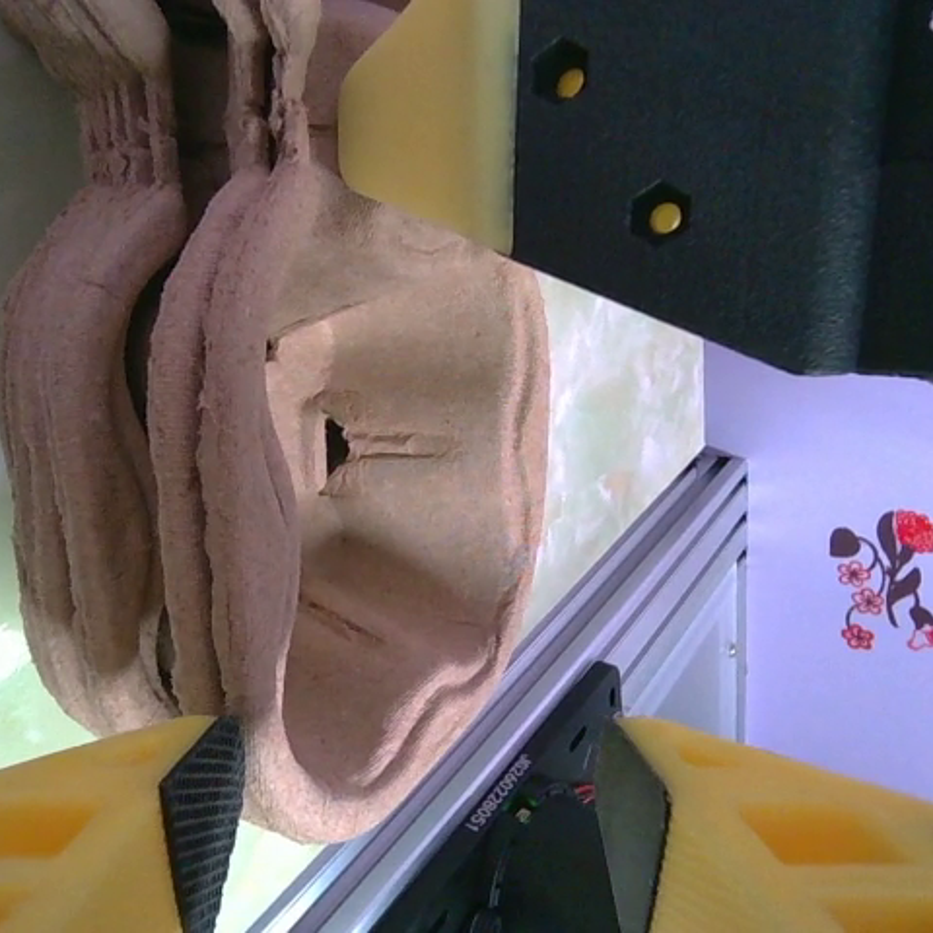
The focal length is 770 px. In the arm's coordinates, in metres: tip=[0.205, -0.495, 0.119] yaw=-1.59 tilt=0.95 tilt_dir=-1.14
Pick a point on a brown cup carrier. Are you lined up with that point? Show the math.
Brown cup carrier: at (345, 448)
Going straight down, the gripper lands at: (35, 559)
Offset right in the picture ≈ 0.062 m
Offset up in the picture ≈ 0.020 m
Picture right, in the arm's axes = (cos(yaw), sin(yaw)) = (cos(-1.59), sin(-1.59)) = (-0.019, -1.000)
Picture up, in the arm's axes = (-sin(yaw), cos(yaw)) = (1.000, -0.019)
Move = offset right · picture right + offset up · picture up = 0.062 · (-0.019, -1.000) + 0.020 · (1.000, -0.019) = (0.019, -0.062) m
Goal = tip + move = (0.205, -0.495) + (0.019, -0.062) = (0.224, -0.557) m
Distance to move = √(0.019² + (-0.062)²) = 0.065 m
Lined up (within 0.02 m)? 0.065 ≥ 0.02, so no
